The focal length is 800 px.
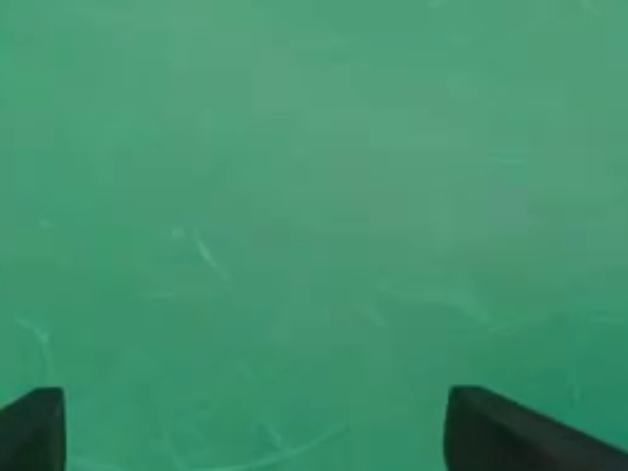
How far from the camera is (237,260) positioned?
0.289 metres

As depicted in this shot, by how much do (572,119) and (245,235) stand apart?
11.2 cm

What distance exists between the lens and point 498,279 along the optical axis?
0.855 feet

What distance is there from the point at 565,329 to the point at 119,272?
6.25 inches

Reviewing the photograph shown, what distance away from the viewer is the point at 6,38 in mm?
332

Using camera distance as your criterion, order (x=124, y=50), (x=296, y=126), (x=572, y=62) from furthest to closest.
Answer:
(x=124, y=50) > (x=296, y=126) > (x=572, y=62)

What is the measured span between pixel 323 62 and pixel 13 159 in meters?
0.138

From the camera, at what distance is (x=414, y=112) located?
0.900 feet

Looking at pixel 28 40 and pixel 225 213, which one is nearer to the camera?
pixel 225 213

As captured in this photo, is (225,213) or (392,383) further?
(225,213)

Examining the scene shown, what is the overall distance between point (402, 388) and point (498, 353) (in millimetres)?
32

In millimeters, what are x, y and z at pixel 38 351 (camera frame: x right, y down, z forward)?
(-113, 47, 312)

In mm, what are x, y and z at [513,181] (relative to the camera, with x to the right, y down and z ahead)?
(60, -16, 263)

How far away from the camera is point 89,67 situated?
1.038ft

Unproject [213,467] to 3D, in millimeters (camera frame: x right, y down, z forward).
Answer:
(-37, 84, 284)

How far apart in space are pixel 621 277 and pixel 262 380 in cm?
11.8

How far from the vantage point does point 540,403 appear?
0.831 ft

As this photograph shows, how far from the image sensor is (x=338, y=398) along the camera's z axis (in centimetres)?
27.2

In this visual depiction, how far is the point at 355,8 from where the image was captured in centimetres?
28.4

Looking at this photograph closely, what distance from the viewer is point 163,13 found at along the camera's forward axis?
12.13 inches

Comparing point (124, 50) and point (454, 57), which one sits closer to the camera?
point (454, 57)

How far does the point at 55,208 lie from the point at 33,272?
0.093 ft

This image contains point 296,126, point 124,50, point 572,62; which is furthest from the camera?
point 124,50
